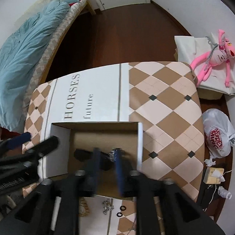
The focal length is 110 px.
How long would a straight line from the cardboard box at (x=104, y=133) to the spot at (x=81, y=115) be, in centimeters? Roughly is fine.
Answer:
8
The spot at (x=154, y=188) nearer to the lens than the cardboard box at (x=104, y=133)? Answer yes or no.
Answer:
Yes
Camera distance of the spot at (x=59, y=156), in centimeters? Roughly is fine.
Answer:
21
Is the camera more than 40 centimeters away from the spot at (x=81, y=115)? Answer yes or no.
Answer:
No
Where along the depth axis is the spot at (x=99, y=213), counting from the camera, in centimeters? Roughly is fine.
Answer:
19
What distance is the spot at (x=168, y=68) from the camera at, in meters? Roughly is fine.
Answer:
0.25
